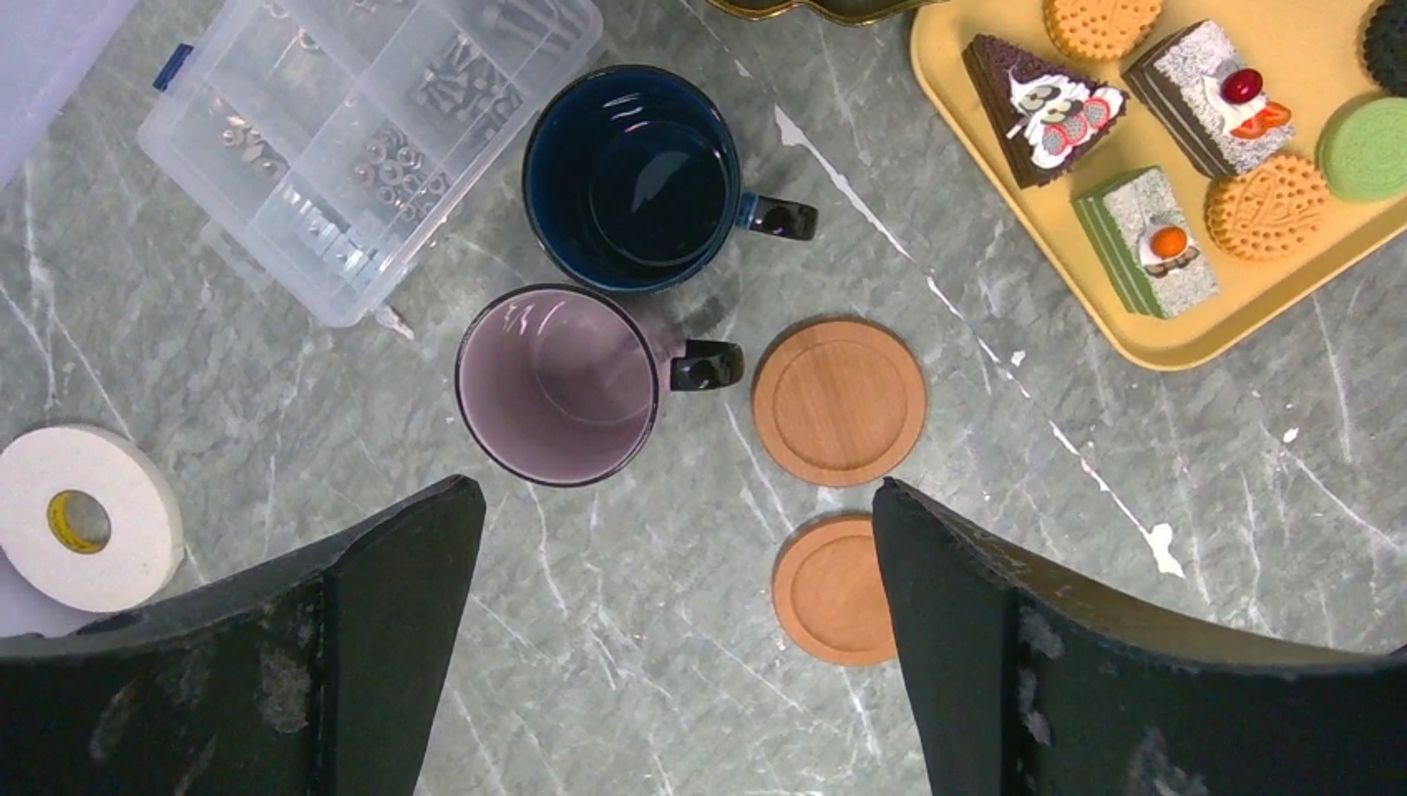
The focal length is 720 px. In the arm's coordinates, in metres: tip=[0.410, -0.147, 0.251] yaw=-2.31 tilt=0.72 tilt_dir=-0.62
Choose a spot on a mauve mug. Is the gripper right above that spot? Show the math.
Mauve mug: pixel (555, 387)
Where the gripper would land: (731, 377)
Offset right in the picture ≈ -0.098 m
Offset up in the picture ≈ -0.017 m
Picture right, in the arm's axes = (cos(yaw), sin(yaw)) = (cos(-2.31), sin(-2.31)) = (-0.674, -0.739)
Picture up, in the arm's axes = (-sin(yaw), cos(yaw)) = (0.739, -0.674)
Move = offset right × picture right + offset up × picture up = -0.098 × (-0.674, -0.739) + (-0.017) × (0.739, -0.674) = (0.053, 0.084) m
Target = tip + move = (0.410, -0.147) + (0.053, 0.084) = (0.463, -0.063) m
Distance to move = √(0.053² + 0.084²) = 0.099 m
Lined up (within 0.02 m)? 0.099 ≥ 0.02, so no
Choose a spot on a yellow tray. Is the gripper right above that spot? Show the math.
Yellow tray: pixel (1296, 291)
Where the gripper would land: (731, 377)
Offset right in the picture ≈ 0.264 m
Offset up in the picture ≈ 0.040 m
Picture right, in the arm's axes = (cos(yaw), sin(yaw)) = (cos(-2.31), sin(-2.31)) = (-0.674, -0.739)
Picture up, in the arm's axes = (-sin(yaw), cos(yaw)) = (0.739, -0.674)
Move = offset right × picture right + offset up × picture up = 0.264 × (-0.674, -0.739) + 0.040 × (0.739, -0.674) = (-0.148, -0.222) m
Target = tip + move = (0.410, -0.147) + (-0.148, -0.222) = (0.262, -0.369) m
Distance to move = √((-0.148)² + (-0.222)²) = 0.267 m
Lined up (within 0.02 m)? 0.267 ≥ 0.02, so no
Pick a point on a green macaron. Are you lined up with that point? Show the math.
Green macaron: pixel (1369, 148)
Where the gripper would land: (731, 377)
Offset right in the picture ≈ 0.284 m
Offset up in the picture ≈ 0.104 m
Picture right, in the arm's axes = (cos(yaw), sin(yaw)) = (cos(-2.31), sin(-2.31)) = (-0.674, -0.739)
Picture up, in the arm's axes = (-sin(yaw), cos(yaw)) = (0.739, -0.674)
Move = offset right × picture right + offset up × picture up = 0.284 × (-0.674, -0.739) + 0.104 × (0.739, -0.674) = (-0.115, -0.280) m
Target = tip + move = (0.410, -0.147) + (-0.115, -0.280) = (0.295, -0.427) m
Distance to move = √((-0.115)² + (-0.280)²) = 0.303 m
Lined up (within 0.02 m)? 0.303 ≥ 0.02, so no
